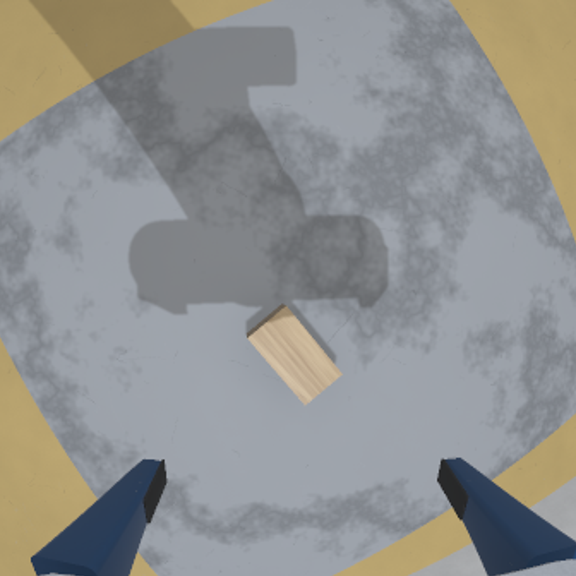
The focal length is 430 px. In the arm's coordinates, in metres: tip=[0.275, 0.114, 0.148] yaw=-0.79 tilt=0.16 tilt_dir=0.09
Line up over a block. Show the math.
Block: at (294, 354)
Spot straight below the gripper: (271, 383)
Error right in the image ≈ 0.011 m
Error up in the image ≈ 0.022 m
Image right, in the arm's axes = (cos(yaw), sin(yaw)) = (cos(-0.79), sin(-0.79)) = (0.704, -0.710)
Image up, in the arm's axes = (-sin(yaw), cos(yaw)) = (0.710, 0.704)
Move = error right * image right + error up * image up = 0.011 * (0.704, -0.710) + 0.022 * (0.710, 0.704) = (0.023, 0.008) m
New position = tip + move = (0.275, 0.114) + (0.023, 0.008) = (0.298, 0.122) m
Length of the move = sqrt(0.023^2 + 0.008^2) = 0.024 m
Lined up already (within 0.02 m)? 0.024 >= 0.02, so no
